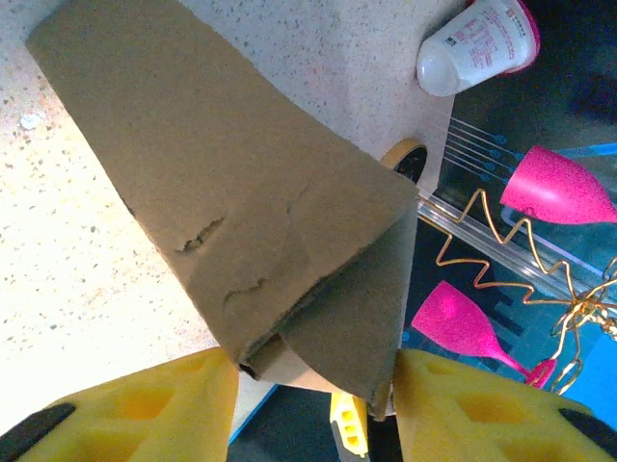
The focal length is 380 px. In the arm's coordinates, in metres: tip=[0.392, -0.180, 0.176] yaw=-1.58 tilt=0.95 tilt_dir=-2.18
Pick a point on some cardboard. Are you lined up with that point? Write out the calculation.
Cardboard: pixel (281, 228)
Where the gripper would land if lowered vertically: (22, 106)
Error right in the picture ≈ 0.014 m
Error up in the picture ≈ 0.027 m (measured in the arm's xy plane; from this camera angle, the point appears below the landing spot)
Picture right, in the arm's axes = (cos(yaw), sin(yaw)) = (cos(-1.58), sin(-1.58)) = (-0.009, -1.000)
Picture up, in the arm's axes = (-sin(yaw), cos(yaw)) = (1.000, -0.009)
Move = error right × picture right + error up × picture up = 0.014 × (-0.009, -1.000) + 0.027 × (1.000, -0.009) = (0.027, -0.014) m
Target = tip + move = (0.392, -0.180) + (0.027, -0.014) = (0.419, -0.194) m
Distance to move = √(0.027² + (-0.014)²) = 0.030 m
Lined up (within 0.02 m)? 0.030 ≥ 0.02, so no
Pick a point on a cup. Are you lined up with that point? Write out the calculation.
Cup: pixel (492, 38)
Where the gripper would land if lowered vertically: (22, 106)
Error right in the picture ≈ 0.384 m
Error up in the picture ≈ -0.100 m (measured in the arm's xy plane; from this camera angle, the point appears above the landing spot)
Picture right, in the arm's axes = (cos(yaw), sin(yaw)) = (cos(-1.58), sin(-1.58)) = (-0.009, -1.000)
Picture up, in the arm's axes = (-sin(yaw), cos(yaw)) = (1.000, -0.009)
Move = error right × picture right + error up × picture up = 0.384 × (-0.009, -1.000) + (-0.100) × (1.000, -0.009) = (-0.103, -0.383) m
Target = tip + move = (0.392, -0.180) + (-0.103, -0.383) = (0.289, -0.563) m
Distance to move = √((-0.103)² + (-0.383)²) = 0.397 m
Lined up (within 0.02 m)? 0.397 ≥ 0.02, so no
